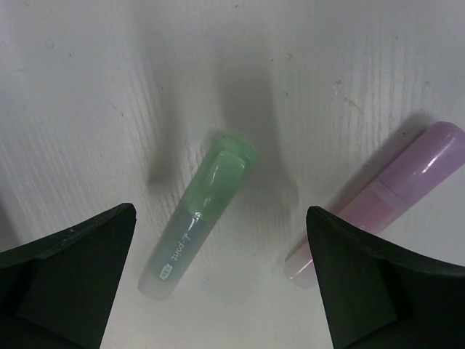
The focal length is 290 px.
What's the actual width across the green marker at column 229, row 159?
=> 0.023 meters.
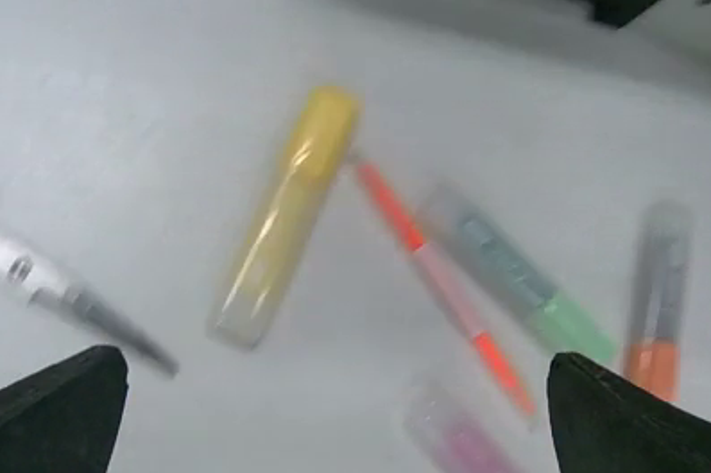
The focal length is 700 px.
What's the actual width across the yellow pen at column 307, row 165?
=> 0.023 meters.
